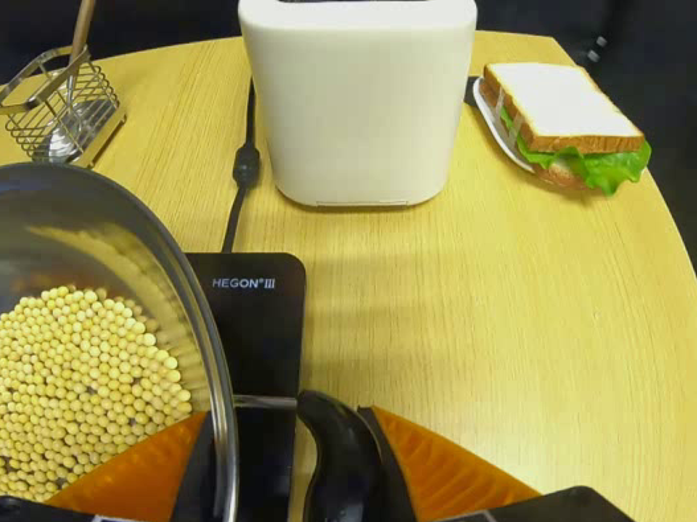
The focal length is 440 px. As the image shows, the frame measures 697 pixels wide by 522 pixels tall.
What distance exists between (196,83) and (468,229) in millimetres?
321

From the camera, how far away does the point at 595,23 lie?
1.862 ft

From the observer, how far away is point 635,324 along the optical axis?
0.237 metres

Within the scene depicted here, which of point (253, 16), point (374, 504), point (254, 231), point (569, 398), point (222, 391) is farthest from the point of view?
point (254, 231)

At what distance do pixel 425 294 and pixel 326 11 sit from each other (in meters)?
0.188

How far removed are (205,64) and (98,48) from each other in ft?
0.920

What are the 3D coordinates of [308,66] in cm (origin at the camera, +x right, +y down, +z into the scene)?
(-1.7, -10.6, 18.5)

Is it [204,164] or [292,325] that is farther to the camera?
[204,164]

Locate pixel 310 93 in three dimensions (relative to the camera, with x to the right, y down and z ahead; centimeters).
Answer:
(-1.8, -9.7, 20.1)

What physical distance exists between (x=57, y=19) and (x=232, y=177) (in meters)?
0.503

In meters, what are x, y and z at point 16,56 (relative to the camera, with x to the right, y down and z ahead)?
(-0.529, -0.375, 0.457)

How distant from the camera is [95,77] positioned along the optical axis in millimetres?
300

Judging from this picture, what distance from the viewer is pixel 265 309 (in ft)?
0.689

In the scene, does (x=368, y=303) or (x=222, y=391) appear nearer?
(x=222, y=391)

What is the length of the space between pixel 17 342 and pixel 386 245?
0.238 meters

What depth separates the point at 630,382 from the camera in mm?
217

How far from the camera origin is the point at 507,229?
28.1cm

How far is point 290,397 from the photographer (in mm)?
188

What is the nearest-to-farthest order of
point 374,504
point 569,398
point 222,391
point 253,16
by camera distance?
point 374,504, point 222,391, point 253,16, point 569,398

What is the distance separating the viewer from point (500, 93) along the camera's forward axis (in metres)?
0.308

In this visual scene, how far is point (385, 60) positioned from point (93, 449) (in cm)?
25.5

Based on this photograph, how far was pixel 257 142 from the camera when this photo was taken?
337 millimetres

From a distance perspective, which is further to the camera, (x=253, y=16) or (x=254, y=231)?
(x=254, y=231)
